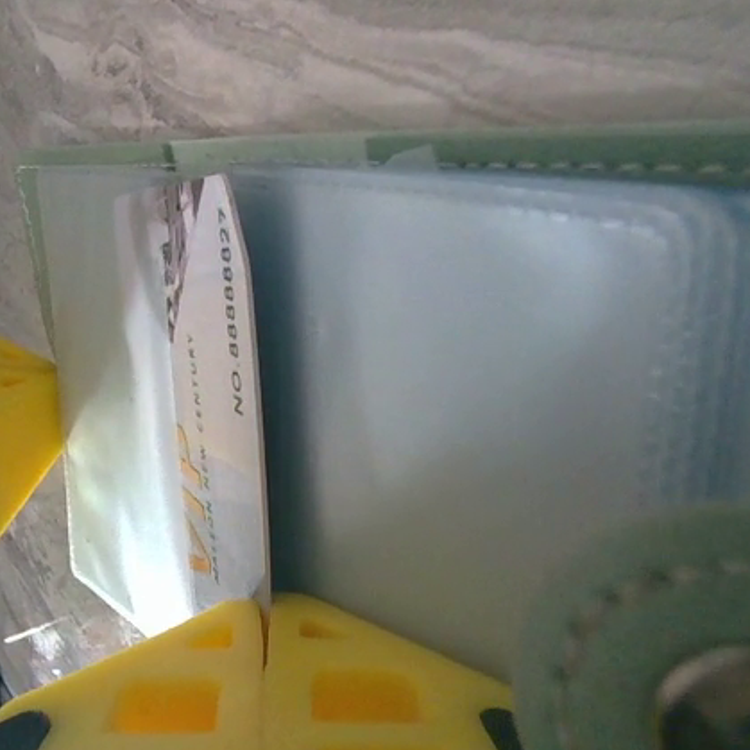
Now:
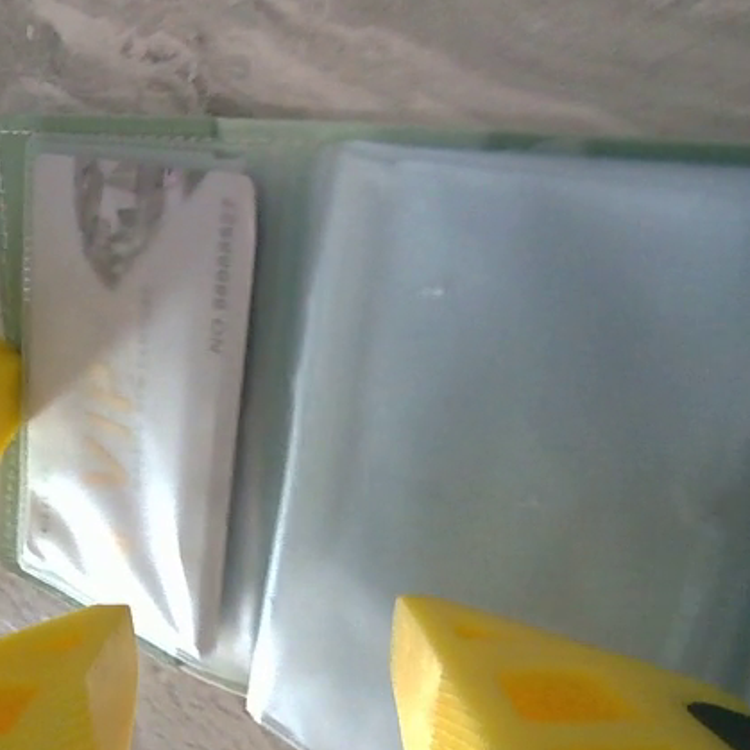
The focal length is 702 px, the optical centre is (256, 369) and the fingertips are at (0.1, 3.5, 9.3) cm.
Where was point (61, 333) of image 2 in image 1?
[81, 350]
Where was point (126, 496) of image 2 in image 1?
[142, 504]
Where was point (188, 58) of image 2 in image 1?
[135, 64]
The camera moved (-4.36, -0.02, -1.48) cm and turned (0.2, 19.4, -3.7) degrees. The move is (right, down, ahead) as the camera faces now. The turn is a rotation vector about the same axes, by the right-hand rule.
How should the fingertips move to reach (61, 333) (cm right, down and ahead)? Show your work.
Same point in image 1: (81, 350)
Lens distortion: small
With the camera's turn undone = (81, 350) rotated by (-0.2, -19.4, 3.7) degrees = (-205, 328)
Parallax in x = -205 - 61 = -266 px
Pixels from centre = -205 - 256 = -461 px
Depth = (focal length * move right - pixels from centre * move ahead) / parallax = (702 * (-4.36) - (-461) * (-1.48)) / (-266) = (-3060.72 - 682.28) / (-266) = -3743 / (-266) = 14.1 cm
Right of the camera = (x - centre x) * depth / focal length = (61 - 256) * 14.1 / 702 = -3.9 cm
Down from the camera = (y - centre y) * depth / focal length = (333 - 369) * 14.1 / 702 = -0.7 cm
From the fingertips = (right, down, depth) - fingertips = (-3.9, -0.7, 14.1) - (0.1, 3.5, 9.3) = (-4.0, -4.2, 4.8) cm
Would closing now pinch that exact spot? no
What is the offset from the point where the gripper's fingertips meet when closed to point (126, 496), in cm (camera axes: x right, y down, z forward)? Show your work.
Same point in image 1: (142, 504)
Lens distortion: small
With the camera's turn undone = (142, 504) rotated by (-0.2, -19.4, 3.7) degrees = (-137, 507)
Parallax in x = -137 - 126 = -263 px
Pixels from centre = -137 - 256 = -393 px
Depth = (focal length * move right - pixels from centre * move ahead) / parallax = (702 * (-4.36) - (-393) * (-1.48)) / (-263) = (-3060.72 - 581.64) / (-263) = -3642.36 / (-263) = 13.8 cm
Right of the camera = (x - centre x) * depth / focal length = (126 - 256) * 13.8 / 702 = -2.6 cm
Down from the camera = (y - centre y) * depth / focal length = (496 - 369) * 13.8 / 702 = 2.5 cm
From the fingertips = (right, down, depth) - fingertips = (-2.6, 2.5, 13.8) - (0.1, 3.5, 9.3) = (-2.7, -1.0, 4.5) cm
Would closing now pinch that exact spot? no
